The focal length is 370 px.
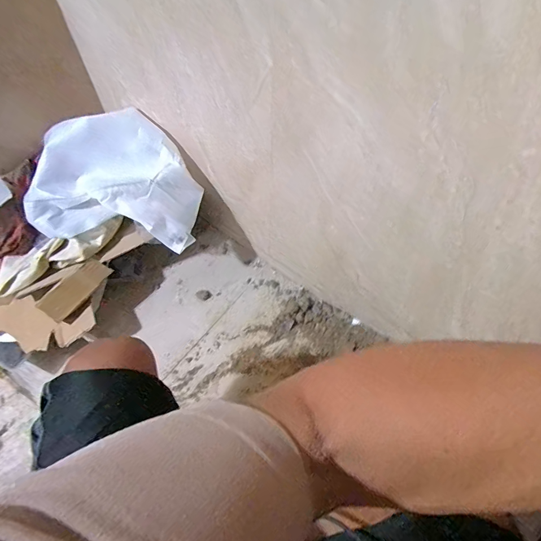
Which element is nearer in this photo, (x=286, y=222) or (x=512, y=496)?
(x=512, y=496)

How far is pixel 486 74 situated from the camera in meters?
0.367

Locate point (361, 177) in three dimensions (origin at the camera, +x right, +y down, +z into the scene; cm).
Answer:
(14.0, -14.3, 56.3)

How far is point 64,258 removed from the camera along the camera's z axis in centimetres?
81.7

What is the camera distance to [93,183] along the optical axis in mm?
743

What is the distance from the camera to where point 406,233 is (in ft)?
1.931

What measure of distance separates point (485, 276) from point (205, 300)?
0.606m

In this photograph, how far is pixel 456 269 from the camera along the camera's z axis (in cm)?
56.2

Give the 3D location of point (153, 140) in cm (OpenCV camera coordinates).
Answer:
(-25.0, -27.9, 78.5)

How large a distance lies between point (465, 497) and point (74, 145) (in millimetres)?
812

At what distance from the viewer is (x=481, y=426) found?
0.165 m

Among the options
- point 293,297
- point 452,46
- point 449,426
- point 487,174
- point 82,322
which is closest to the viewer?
point 449,426

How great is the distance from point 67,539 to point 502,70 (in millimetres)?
473

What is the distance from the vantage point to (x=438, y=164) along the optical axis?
0.468 meters

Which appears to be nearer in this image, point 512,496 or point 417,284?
point 512,496

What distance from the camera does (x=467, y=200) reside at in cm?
47.9

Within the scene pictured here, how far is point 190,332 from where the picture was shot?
86.9 centimetres

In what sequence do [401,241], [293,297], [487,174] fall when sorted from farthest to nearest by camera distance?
1. [293,297]
2. [401,241]
3. [487,174]

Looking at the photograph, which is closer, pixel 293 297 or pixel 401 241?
pixel 401 241

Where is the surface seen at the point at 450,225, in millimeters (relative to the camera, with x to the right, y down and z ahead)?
(257, -64, 523)

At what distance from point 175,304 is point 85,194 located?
1.042 feet

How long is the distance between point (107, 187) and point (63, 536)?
707 millimetres

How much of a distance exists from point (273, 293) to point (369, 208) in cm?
38.8
